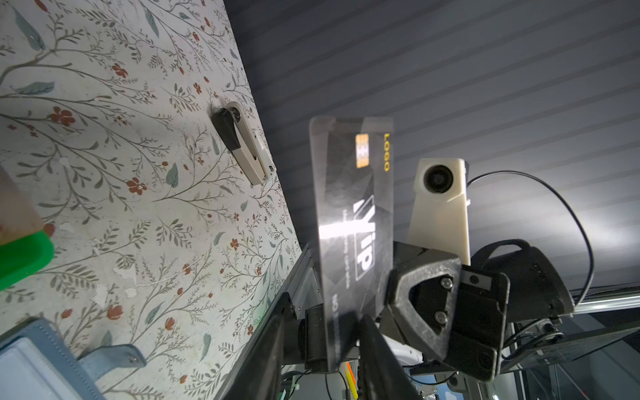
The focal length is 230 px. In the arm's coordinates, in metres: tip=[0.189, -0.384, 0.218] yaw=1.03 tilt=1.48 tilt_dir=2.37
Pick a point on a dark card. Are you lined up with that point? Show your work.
Dark card: at (353, 215)
Going straight down, the gripper lands at: (16, 385)
Offset right in the picture ≈ -0.038 m (as if seen from straight overhead; perspective puts the point's pixel right of the landing spot)
Offset up in the picture ≈ 0.017 m
Picture right, in the arm's axes = (cos(yaw), sin(yaw)) = (cos(1.03), sin(1.03)) = (0.515, 0.857)
Picture up, in the arm's axes = (-sin(yaw), cos(yaw)) = (-0.857, 0.515)
Move = offset right * picture right + offset up * picture up = -0.038 * (0.515, 0.857) + 0.017 * (-0.857, 0.515) = (-0.034, -0.024) m
New position = tip + move = (0.189, -0.384) + (-0.034, -0.024) = (0.155, -0.408) m
Distance to move = sqrt((-0.034)^2 + (-0.024)^2) = 0.042 m
Lined up (within 0.02 m)? 0.042 >= 0.02, so no
